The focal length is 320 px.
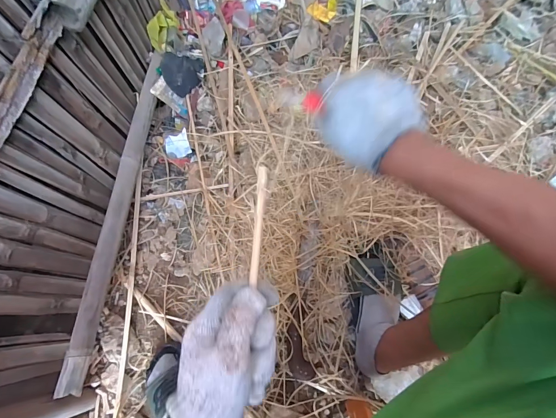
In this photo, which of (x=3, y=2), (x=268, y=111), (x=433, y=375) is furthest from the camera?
(x=268, y=111)

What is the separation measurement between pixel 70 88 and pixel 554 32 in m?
1.364

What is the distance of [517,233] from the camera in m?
0.264

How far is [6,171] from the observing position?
1.669 feet

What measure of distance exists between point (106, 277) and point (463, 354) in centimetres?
65.3

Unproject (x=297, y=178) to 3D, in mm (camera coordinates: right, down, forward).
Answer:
(47, -76, 793)

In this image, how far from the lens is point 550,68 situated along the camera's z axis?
94.1 centimetres

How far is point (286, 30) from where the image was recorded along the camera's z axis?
3.032 ft

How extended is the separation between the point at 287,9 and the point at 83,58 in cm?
58.5

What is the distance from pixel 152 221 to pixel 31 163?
0.302 meters

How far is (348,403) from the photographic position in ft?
2.141

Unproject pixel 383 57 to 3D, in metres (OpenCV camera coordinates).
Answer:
(0.294, -0.419, 0.889)

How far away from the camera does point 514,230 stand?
0.266 m

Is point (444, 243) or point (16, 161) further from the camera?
point (444, 243)

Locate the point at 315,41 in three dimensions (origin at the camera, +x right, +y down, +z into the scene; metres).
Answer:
(0.103, -0.462, 0.886)

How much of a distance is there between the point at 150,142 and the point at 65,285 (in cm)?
42.3

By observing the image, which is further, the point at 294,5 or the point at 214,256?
the point at 294,5

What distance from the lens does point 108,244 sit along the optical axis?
0.690 meters

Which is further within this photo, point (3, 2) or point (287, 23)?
point (287, 23)

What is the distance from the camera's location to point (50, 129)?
0.579 meters

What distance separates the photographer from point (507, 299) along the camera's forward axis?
1.133ft

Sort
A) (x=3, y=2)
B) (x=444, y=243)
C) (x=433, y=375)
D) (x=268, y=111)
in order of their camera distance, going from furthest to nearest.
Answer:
(x=268, y=111), (x=444, y=243), (x=3, y=2), (x=433, y=375)

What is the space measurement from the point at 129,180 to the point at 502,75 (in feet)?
3.481
